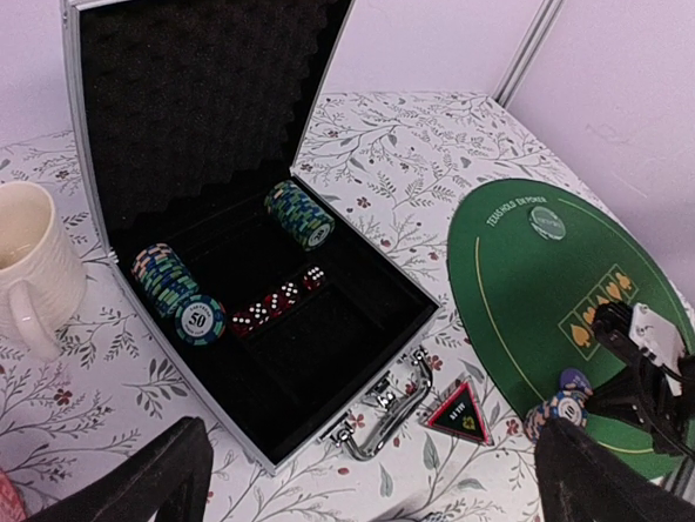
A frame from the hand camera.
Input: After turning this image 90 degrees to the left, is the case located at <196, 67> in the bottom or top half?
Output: bottom
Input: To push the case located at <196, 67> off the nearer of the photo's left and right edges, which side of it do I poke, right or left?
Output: right
